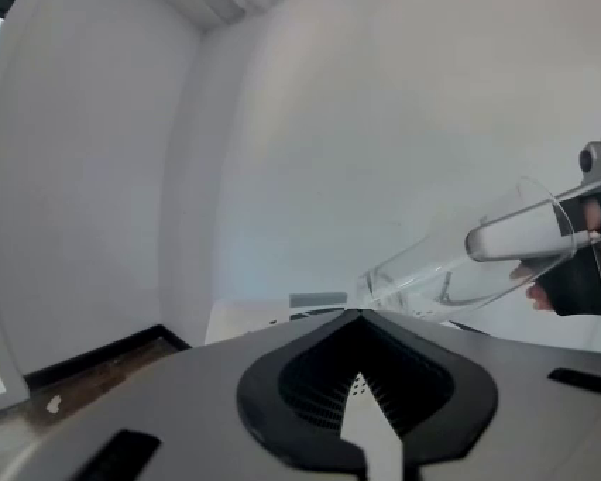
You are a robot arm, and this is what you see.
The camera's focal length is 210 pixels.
Is the surface at (209, 247) less than 44 cm out from the lens? (yes/no)
Answer: No
Determine whether the surface at (471, 88) is positioned at a distance of less than 90 cm from the camera. (yes/no)
Answer: Yes
Report the point-to-point distance between the surface at (411, 30) and the surface at (453, 54). In cm, please. Digits only.
Answer: 19.6
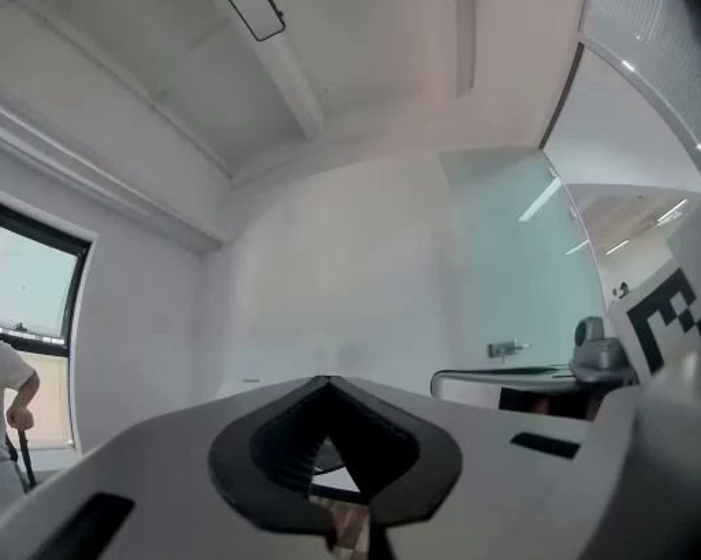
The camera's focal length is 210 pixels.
Is the surface at (198, 209) less than 300 cm out from the lens? (yes/no)
Answer: Yes
Determine whether the surface at (413, 272) is positioned at a distance of less than 200 cm from the camera. (yes/no)
Answer: Yes
Report the point-to-point distance between the surface at (297, 348) and the surface at (294, 377). In cm, please. Digits only.
Answer: 20.0
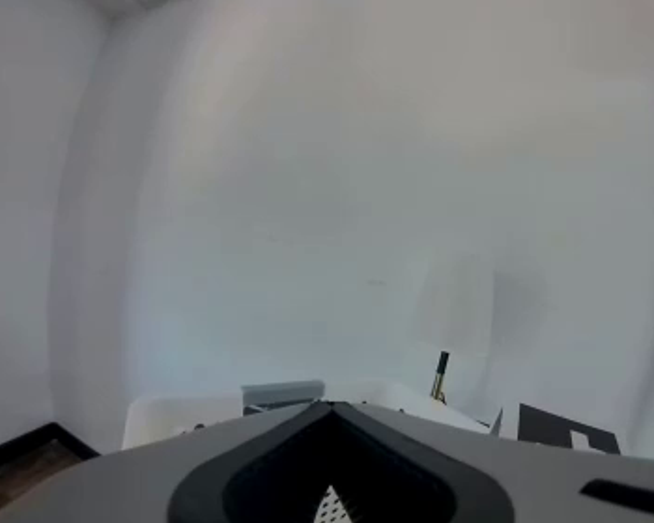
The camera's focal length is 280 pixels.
Is the surface at (374, 361) less than 100 cm out from the lens? (yes/no)
Answer: Yes
Determine whether the surface at (374, 55) is positioned at a distance of less than 100 cm from the camera. (yes/no)
Answer: Yes
Report the point-to-point distance between the surface at (374, 55) and the surface at (374, 361). In cm, please. Digits only.
Answer: 82.2
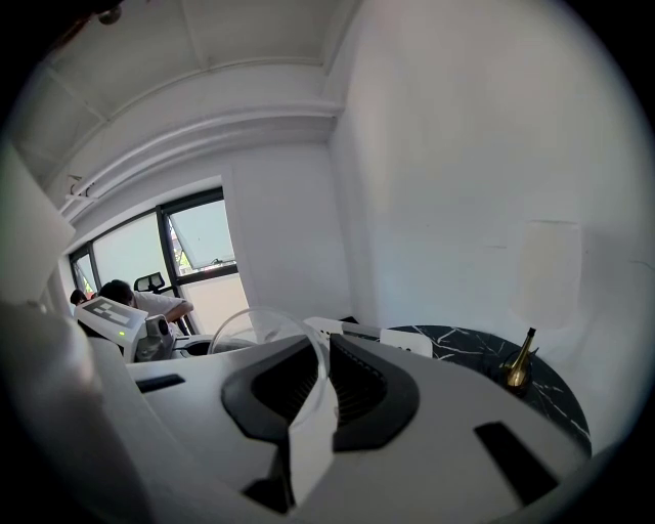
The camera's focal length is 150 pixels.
Is the surface at (259, 171) less than 200 cm out from the lens? (yes/no)
Answer: Yes
Determine whether the surface at (211, 279) is positioned at a distance of less than 300 cm from the camera. (yes/no)
Answer: Yes
Report the point-to-point distance between the surface at (344, 153) and the surface at (211, 279). In cm, please. Digits only.
Answer: 184.9
